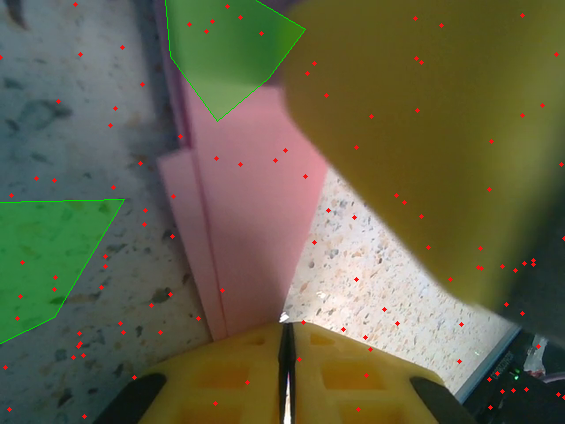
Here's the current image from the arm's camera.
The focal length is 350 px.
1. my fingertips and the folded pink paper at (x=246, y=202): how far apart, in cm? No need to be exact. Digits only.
4
